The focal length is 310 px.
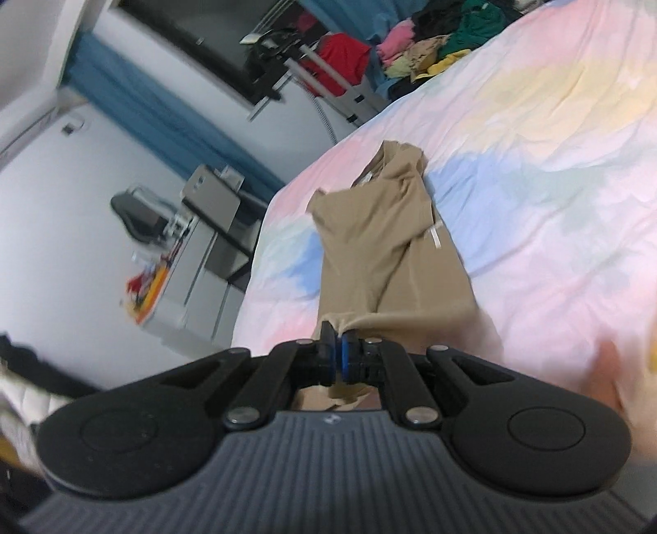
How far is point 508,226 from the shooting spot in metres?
0.33

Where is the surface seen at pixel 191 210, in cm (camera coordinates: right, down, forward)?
(-74.9, -24.4, 147.1)

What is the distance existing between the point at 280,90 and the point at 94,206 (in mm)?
1424

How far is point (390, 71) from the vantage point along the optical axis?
129.8 centimetres

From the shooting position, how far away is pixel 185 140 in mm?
1922

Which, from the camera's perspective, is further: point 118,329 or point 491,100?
point 118,329

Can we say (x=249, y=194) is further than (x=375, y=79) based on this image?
Yes

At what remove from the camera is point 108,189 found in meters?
1.61

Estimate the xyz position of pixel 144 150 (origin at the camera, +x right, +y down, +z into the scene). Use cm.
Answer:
(-147.9, -83.5, 194.7)

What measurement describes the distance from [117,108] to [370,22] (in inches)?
73.95

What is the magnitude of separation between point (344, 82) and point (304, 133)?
693 millimetres

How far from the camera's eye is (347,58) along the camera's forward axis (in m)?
1.23

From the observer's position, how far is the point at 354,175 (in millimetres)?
680

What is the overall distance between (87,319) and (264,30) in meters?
2.03

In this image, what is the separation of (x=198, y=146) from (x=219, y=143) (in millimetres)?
157

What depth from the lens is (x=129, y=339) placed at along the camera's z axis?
1.39 m

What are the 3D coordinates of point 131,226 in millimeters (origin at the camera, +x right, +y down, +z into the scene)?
(-1291, -192, 1632)

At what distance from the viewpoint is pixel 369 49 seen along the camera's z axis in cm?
120.3

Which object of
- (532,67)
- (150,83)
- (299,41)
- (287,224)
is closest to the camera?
(532,67)

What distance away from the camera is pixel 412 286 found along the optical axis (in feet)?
1.25

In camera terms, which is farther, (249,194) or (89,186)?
(249,194)

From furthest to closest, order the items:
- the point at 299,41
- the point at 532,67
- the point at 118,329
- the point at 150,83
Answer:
the point at 150,83
the point at 118,329
the point at 299,41
the point at 532,67

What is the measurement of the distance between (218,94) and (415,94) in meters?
1.65
